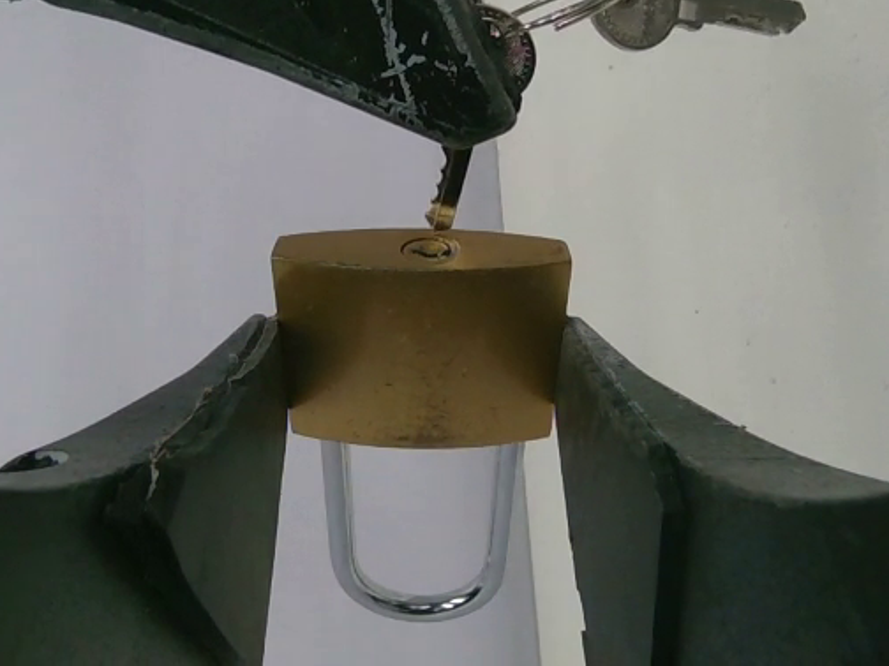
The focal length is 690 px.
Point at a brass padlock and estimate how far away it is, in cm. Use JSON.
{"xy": [420, 335], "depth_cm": 12.2}
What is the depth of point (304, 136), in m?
0.68
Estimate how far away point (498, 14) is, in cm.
11.8
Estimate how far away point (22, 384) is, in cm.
55.4
